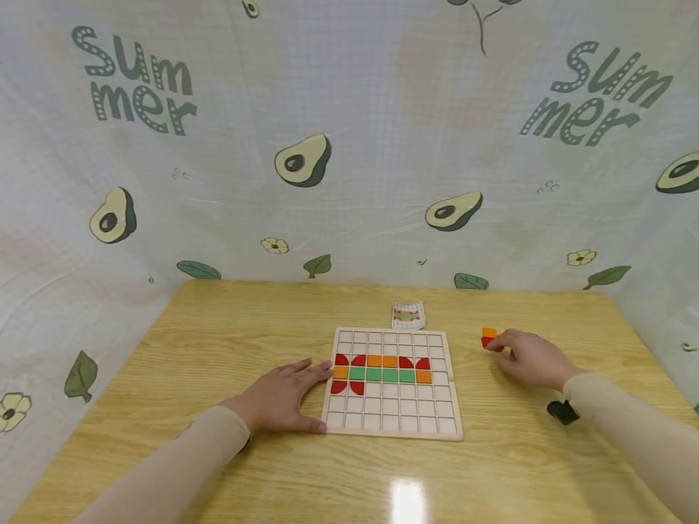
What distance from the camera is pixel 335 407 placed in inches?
21.73

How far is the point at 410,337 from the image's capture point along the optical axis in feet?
2.167

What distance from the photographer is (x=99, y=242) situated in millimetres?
570

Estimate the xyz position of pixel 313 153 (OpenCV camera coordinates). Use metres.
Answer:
(-0.056, -0.186, 0.519)

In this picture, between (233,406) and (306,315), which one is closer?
(233,406)

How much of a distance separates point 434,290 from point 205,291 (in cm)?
54.0

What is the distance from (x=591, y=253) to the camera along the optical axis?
645 mm

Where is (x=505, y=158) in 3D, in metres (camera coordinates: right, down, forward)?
(0.240, -0.178, 0.503)

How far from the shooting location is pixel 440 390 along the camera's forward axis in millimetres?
569

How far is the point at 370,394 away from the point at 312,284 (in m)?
0.325

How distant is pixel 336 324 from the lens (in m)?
0.693

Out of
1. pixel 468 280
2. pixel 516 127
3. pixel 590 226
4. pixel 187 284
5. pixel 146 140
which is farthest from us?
pixel 187 284

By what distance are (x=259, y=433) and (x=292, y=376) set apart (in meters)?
0.106

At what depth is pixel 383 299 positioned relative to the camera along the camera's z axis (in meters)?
0.751

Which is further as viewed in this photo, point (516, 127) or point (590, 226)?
point (590, 226)

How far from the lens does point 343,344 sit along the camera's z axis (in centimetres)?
65.4

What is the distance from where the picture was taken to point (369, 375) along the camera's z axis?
59.1 cm

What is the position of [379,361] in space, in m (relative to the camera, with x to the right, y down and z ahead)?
(0.056, 0.205, 0.615)

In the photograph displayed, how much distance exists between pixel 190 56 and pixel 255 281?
1.688ft

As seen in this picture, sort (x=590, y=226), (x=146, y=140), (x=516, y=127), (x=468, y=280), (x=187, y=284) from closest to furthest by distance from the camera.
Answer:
(x=516, y=127)
(x=146, y=140)
(x=590, y=226)
(x=468, y=280)
(x=187, y=284)

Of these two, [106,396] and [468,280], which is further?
[468,280]

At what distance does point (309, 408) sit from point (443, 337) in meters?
0.292

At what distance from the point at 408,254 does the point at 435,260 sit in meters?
0.063
